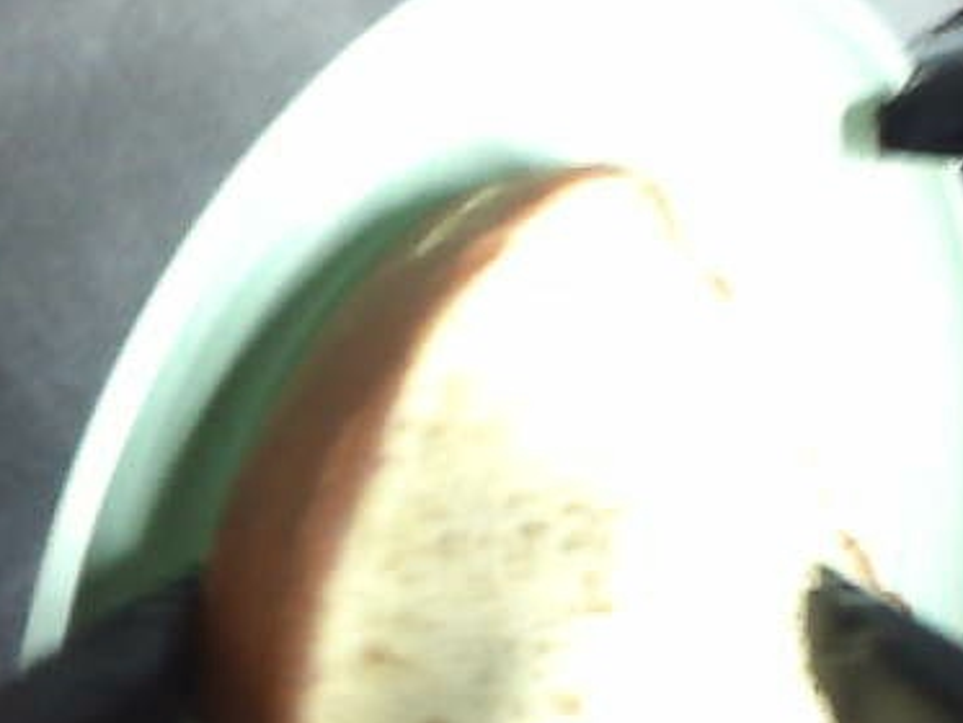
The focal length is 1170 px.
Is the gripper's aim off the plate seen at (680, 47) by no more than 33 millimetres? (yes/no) no
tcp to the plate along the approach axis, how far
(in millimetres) 64 millimetres.
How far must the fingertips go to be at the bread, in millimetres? My estimate: 11 millimetres.
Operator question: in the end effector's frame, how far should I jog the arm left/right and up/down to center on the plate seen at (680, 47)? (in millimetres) It's 26 millimetres to the right and 55 millimetres up in the gripper's frame.
